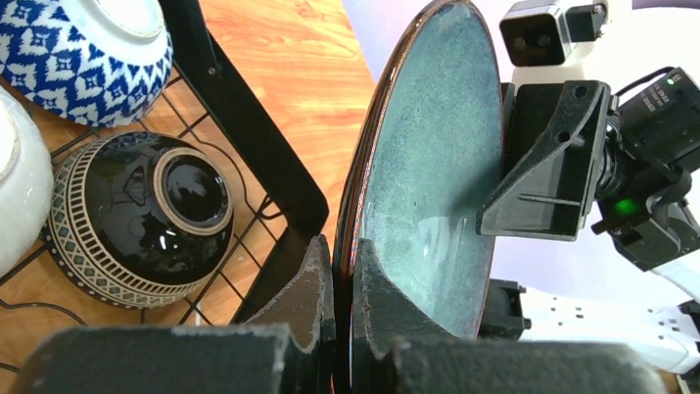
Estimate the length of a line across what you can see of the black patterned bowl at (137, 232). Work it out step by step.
Real size: about 10.0 cm
Opposite edges: (124, 307), (156, 134)
Apparent size = sqrt((156 - 124)^2 + (307 - 134)^2) = 176 px
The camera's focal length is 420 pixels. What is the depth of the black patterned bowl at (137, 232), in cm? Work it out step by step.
Depth = focal length * real size / apparent size = 420 * 10.0 / 176 = 23.9 cm
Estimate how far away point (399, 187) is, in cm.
17.1
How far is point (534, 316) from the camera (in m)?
0.49
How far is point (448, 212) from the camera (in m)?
0.21
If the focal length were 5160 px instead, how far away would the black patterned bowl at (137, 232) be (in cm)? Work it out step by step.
Depth = focal length * real size / apparent size = 5160 * 10.0 / 176 = 293.2 cm
